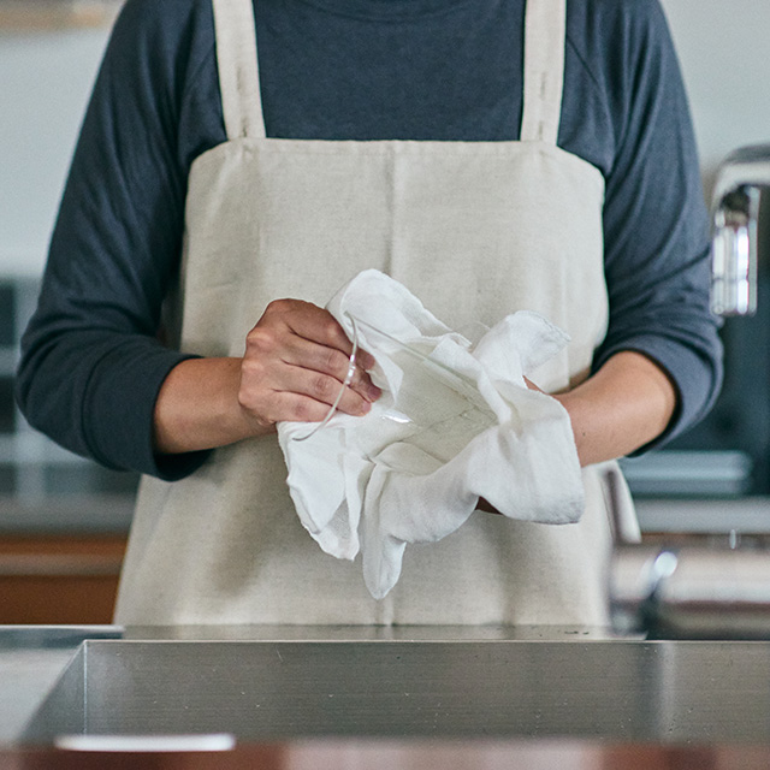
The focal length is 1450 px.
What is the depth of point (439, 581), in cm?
119.6
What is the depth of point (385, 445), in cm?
103.4
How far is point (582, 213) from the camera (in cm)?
127.2
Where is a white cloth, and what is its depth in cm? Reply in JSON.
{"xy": [432, 433], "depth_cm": 102.7}
